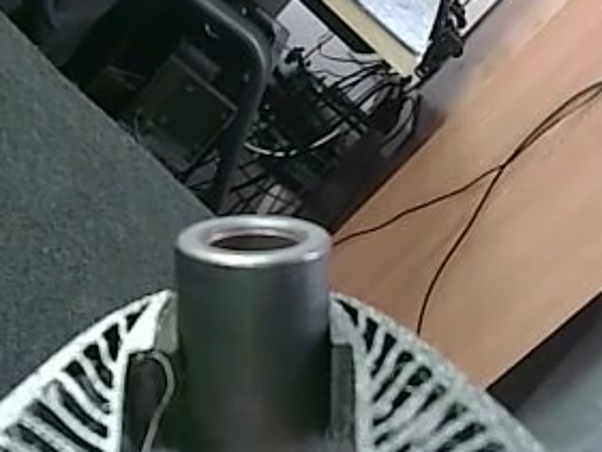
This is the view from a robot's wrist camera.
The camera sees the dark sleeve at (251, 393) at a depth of 12.6 centimeters.
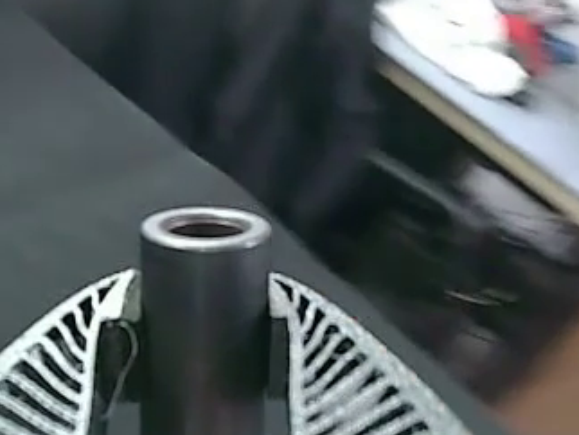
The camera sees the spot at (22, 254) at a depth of 33.3 centimeters.
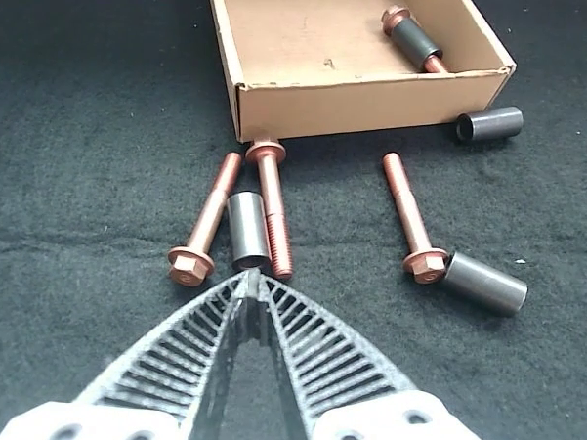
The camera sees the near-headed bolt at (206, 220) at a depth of 23.5 centimeters.
